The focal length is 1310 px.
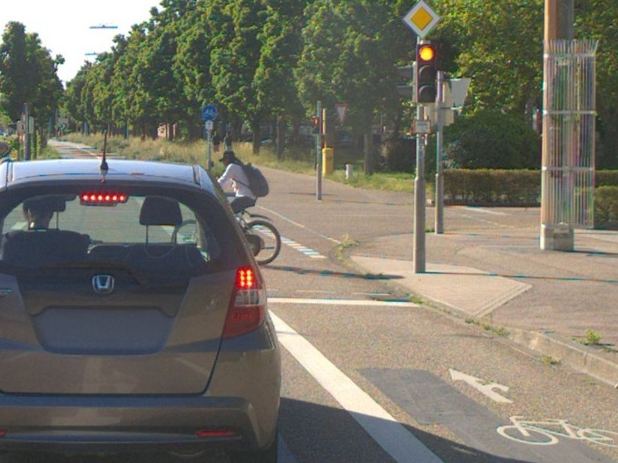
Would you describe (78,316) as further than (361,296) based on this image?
No

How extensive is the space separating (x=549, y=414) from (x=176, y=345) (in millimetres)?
3655

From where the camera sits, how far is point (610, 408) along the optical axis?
907 centimetres

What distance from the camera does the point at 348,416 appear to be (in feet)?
27.2

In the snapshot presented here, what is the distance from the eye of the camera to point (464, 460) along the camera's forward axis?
23.5ft

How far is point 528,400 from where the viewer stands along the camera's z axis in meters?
9.18

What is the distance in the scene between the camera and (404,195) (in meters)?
47.5

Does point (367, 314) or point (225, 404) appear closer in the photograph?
point (225, 404)

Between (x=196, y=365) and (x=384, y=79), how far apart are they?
4860 cm

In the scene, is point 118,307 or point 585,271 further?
point 585,271

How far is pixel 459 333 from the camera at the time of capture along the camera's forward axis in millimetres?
12587

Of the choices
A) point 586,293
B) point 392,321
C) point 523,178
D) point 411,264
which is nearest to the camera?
point 392,321

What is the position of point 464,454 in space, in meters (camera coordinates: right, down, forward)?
(0.83, 1.15, 7.34)

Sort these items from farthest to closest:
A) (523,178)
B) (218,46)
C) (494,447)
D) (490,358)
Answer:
(218,46) → (523,178) → (490,358) → (494,447)

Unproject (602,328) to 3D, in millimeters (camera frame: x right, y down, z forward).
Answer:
(2466, 782, 11618)

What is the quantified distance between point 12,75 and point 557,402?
48339 millimetres

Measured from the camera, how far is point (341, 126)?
55.5 meters

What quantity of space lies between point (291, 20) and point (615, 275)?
166ft

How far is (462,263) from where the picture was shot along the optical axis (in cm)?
2030

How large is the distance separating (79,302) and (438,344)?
6523mm

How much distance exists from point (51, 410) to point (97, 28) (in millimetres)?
69083

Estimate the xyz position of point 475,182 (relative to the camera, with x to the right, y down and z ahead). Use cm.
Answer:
(549, -157, 4483)

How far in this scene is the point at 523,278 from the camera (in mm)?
18095
